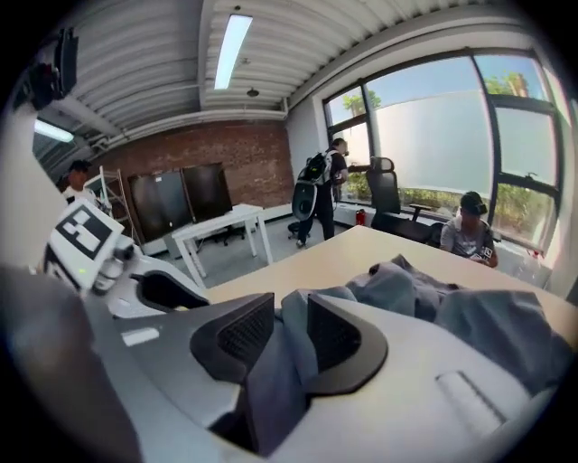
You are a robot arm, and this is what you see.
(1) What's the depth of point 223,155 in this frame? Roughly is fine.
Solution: about 242 cm
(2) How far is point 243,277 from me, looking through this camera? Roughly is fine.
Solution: about 35 cm
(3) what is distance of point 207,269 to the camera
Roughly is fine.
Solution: about 166 cm
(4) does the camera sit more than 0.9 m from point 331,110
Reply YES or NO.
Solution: YES
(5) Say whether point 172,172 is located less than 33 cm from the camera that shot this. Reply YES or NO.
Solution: NO
